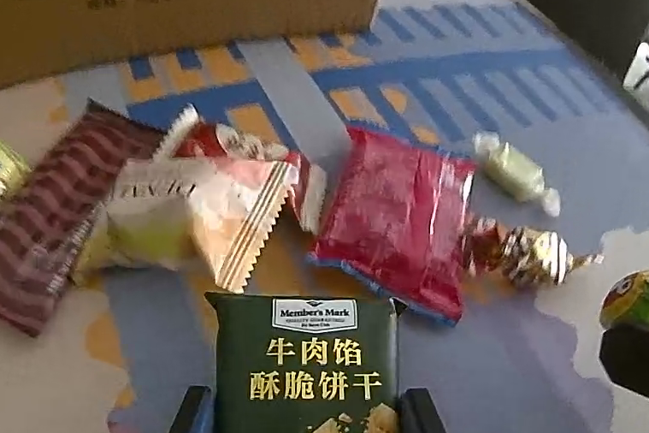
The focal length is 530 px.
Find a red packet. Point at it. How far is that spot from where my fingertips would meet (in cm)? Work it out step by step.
Where the fingertips would meet: at (305, 406), depth ≈ 13.1 cm
Red packet: at (396, 225), depth ≈ 17.2 cm
Forward = object depth - fingertip depth = 17.2 - 13.1 = 4.1 cm
Right of the fingertips ≈ 3.0 cm
Down from the fingertips ≈ -4.9 cm
Distance = √(forward² + right² + down²) = √(4.1² + 3.0² + (-4.9)²) = 7.1 cm
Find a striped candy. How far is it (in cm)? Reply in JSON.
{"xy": [528, 256], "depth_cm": 17.2}
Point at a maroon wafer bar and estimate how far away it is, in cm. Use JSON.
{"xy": [48, 225], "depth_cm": 16.3}
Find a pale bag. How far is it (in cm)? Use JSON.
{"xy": [192, 216], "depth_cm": 14.1}
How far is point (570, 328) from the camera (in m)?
0.180
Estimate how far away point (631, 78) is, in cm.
173.7
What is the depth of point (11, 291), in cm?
15.0
